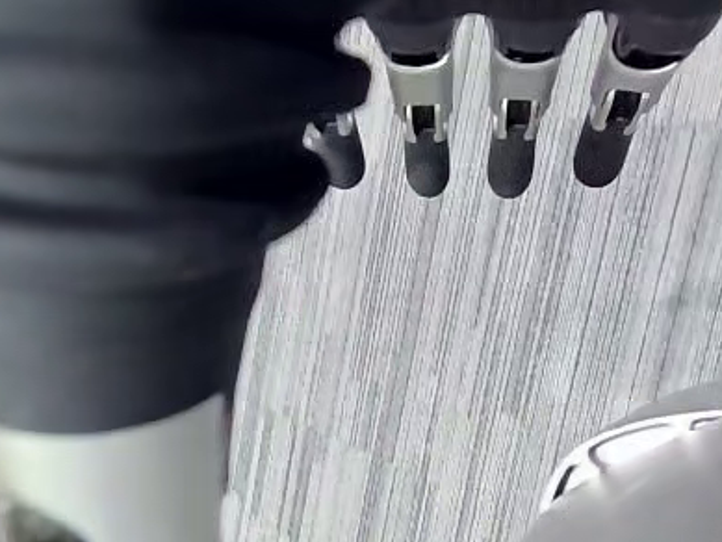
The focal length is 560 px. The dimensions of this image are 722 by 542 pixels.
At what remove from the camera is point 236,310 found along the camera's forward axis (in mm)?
67

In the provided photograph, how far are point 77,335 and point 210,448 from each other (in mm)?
23

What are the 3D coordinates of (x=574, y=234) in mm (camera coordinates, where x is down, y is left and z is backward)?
(-41, -239, -611)

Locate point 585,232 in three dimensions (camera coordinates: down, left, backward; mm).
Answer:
(-42, -249, -603)

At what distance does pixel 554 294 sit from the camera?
0.621m

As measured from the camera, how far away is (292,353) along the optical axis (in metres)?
0.843

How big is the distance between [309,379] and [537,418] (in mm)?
339

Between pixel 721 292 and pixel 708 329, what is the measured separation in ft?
0.127

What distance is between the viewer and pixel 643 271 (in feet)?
1.858

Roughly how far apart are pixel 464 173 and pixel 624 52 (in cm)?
59.9

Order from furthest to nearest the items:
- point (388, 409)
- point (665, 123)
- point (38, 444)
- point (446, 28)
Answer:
1. point (388, 409)
2. point (665, 123)
3. point (446, 28)
4. point (38, 444)

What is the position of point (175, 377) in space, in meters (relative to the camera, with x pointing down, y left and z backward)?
(0.012, 0.020, -0.064)

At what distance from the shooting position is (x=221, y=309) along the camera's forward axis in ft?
0.211

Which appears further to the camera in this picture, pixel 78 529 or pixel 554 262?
pixel 554 262

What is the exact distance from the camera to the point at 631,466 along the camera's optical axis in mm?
141

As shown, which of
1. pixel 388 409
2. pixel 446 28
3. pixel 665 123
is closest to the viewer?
pixel 446 28

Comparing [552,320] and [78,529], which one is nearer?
[78,529]

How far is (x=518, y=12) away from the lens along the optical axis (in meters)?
0.079

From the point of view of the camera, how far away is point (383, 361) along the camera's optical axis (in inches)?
29.60

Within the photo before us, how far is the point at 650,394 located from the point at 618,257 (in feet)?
0.481

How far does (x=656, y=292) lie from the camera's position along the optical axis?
558 millimetres

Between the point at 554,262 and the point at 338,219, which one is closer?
the point at 554,262

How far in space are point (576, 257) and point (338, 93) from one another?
1.961 ft
